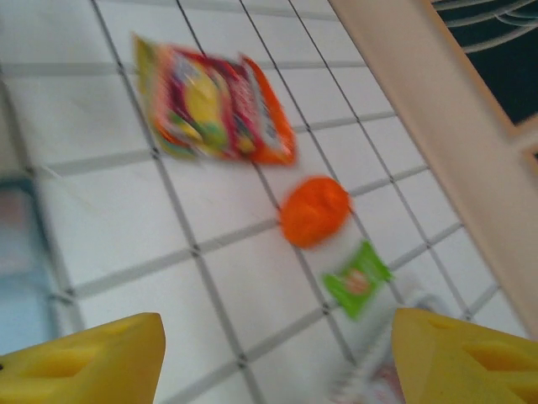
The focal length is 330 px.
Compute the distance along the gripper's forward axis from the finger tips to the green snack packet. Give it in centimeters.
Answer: 19.7
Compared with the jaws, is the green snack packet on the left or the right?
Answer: right
